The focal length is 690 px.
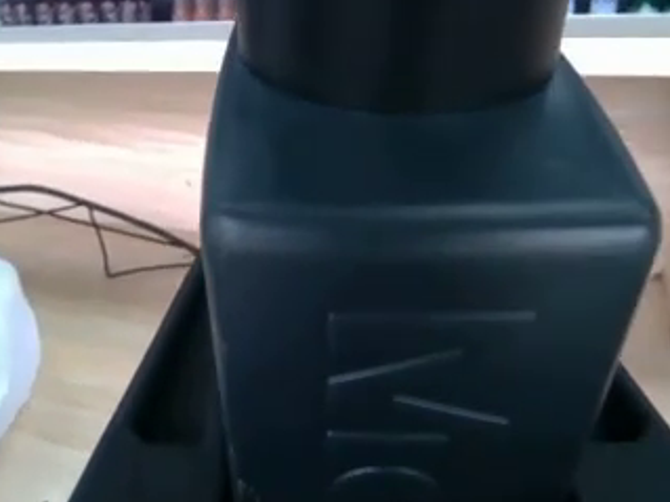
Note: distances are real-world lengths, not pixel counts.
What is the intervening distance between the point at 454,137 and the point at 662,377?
383 mm

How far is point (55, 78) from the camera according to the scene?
59.1cm

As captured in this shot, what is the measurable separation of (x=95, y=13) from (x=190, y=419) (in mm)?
2045

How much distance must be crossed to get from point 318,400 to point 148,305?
0.452m

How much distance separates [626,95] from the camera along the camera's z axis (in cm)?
45.7

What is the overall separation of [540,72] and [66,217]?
24.43 inches

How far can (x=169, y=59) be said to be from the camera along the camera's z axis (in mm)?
442

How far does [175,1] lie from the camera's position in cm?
192.2

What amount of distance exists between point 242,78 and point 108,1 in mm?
2213

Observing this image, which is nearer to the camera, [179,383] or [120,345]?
[179,383]

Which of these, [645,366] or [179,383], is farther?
[645,366]

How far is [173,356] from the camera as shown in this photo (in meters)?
0.091

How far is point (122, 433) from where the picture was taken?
0.259ft

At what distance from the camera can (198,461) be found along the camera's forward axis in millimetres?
76

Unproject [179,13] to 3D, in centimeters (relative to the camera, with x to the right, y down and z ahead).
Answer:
(-42.3, -64.8, 188.7)

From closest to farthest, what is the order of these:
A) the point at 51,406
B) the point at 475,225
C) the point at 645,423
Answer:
the point at 475,225, the point at 645,423, the point at 51,406

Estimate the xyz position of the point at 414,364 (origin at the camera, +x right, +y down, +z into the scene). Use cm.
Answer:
(0.7, 1.0, 6.0)

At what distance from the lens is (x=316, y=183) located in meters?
0.055

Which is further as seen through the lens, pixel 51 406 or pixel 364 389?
pixel 51 406

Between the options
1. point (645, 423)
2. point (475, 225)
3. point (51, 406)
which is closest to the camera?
point (475, 225)

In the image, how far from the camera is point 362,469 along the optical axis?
68mm

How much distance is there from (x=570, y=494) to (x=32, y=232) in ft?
2.041

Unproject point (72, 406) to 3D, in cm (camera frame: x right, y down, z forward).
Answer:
(-14.8, 8.8, 38.4)
